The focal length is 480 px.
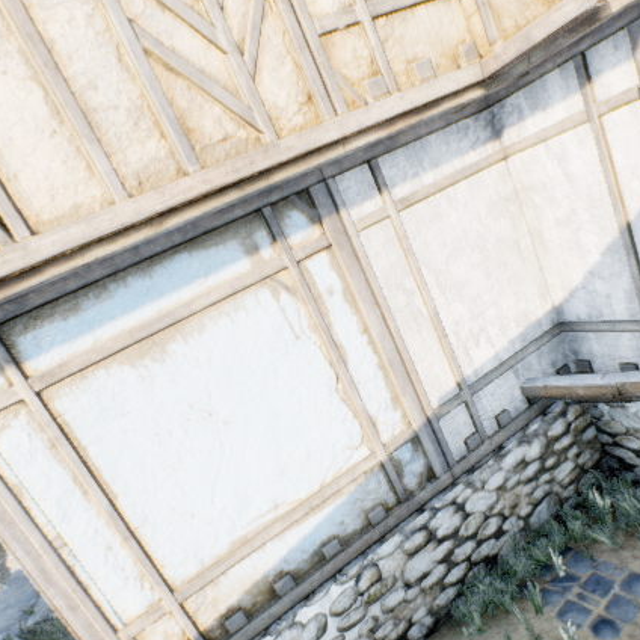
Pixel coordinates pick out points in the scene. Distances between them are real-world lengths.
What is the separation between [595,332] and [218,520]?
12.7 ft

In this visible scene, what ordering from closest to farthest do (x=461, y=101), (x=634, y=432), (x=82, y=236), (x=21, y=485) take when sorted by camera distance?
1. (x=82, y=236)
2. (x=21, y=485)
3. (x=461, y=101)
4. (x=634, y=432)

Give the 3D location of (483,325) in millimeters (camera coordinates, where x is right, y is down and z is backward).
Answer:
(1550, 72, -4550)

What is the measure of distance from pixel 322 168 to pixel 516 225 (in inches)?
81.7

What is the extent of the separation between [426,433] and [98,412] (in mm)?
2662

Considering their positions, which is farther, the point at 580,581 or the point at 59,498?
the point at 580,581

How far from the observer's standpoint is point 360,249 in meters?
4.00

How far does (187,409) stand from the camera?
11.3 feet

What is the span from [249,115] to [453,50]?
1696mm

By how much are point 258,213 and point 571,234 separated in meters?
2.81

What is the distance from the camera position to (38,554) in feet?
9.94

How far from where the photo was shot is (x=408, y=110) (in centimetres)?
350

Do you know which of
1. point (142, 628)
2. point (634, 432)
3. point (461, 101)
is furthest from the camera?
point (634, 432)

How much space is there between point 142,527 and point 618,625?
143 inches

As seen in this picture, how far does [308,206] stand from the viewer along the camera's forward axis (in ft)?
12.7

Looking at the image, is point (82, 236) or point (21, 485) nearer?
point (82, 236)

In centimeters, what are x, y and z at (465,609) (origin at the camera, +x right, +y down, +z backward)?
(125, 248, -384)

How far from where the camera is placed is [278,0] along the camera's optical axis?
317cm

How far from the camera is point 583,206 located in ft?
13.8

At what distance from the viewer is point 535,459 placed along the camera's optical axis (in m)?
4.51

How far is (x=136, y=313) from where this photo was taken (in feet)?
11.0

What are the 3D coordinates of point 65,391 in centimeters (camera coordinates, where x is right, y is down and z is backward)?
(-165, 48, -315)

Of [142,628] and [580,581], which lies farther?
[580,581]
